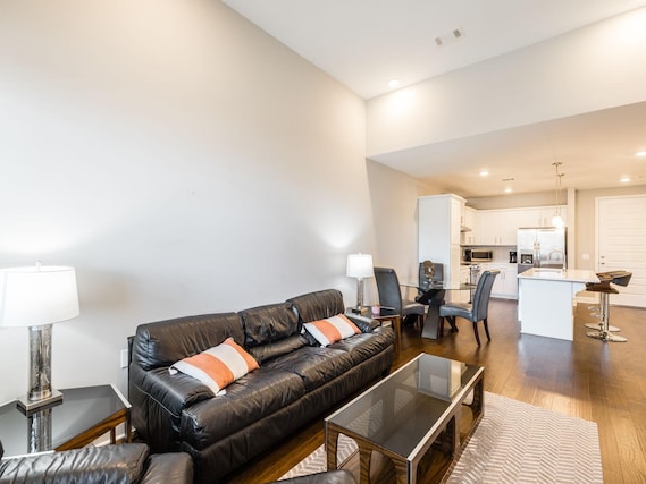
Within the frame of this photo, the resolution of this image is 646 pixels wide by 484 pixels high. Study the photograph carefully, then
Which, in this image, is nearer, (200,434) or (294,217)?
(200,434)

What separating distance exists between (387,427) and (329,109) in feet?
12.5

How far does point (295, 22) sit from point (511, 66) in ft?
8.21

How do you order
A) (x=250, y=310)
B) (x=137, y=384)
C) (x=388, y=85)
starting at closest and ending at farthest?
1. (x=137, y=384)
2. (x=250, y=310)
3. (x=388, y=85)

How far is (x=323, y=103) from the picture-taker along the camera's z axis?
414cm

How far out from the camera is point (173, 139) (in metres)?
2.60

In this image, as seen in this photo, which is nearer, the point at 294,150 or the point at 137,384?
the point at 137,384

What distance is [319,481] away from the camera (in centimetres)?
129

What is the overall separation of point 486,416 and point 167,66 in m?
3.89

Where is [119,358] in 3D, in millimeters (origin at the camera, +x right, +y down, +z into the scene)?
(-1487, 855, 2293)

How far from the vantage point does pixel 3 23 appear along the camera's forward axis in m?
1.84

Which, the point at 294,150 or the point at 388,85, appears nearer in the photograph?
the point at 294,150

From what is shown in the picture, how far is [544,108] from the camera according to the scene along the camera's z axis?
3.38 m

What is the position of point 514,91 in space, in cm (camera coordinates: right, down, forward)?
(220, -173, 357)

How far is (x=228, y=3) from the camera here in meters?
3.03

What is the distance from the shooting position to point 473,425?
232 cm

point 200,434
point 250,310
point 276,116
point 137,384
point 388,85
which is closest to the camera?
point 200,434

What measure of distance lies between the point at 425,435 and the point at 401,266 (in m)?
4.38

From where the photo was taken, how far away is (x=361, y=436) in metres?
1.69

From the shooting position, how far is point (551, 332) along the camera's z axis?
4678mm

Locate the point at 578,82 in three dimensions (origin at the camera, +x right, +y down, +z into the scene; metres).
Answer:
(2.63, -1.65, 3.21)

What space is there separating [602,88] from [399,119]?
2233mm

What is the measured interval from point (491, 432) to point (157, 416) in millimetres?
2349
